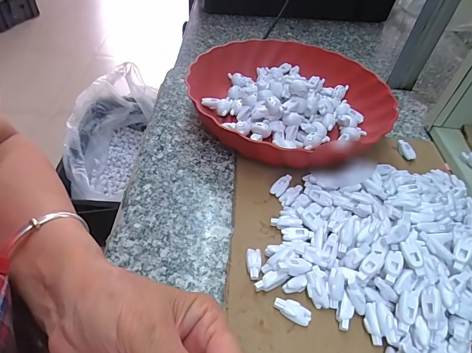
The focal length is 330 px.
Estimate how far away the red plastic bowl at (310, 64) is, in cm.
41.9
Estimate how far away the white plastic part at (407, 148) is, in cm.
39.5
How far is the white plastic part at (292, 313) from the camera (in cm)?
25.0
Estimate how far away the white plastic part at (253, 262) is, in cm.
27.5
